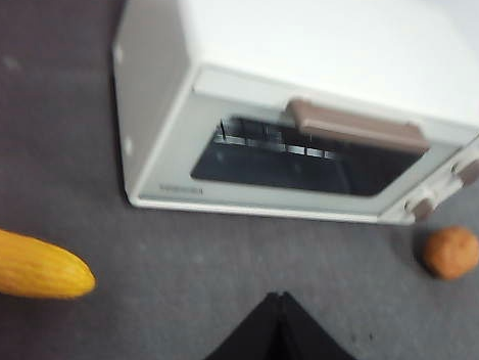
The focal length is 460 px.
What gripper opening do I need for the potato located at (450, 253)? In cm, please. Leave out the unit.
7.4
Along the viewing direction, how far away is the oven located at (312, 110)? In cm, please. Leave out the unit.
34.6
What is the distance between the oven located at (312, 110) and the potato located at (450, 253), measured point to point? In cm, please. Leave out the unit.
31.8
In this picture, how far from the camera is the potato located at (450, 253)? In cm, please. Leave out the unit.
57.1
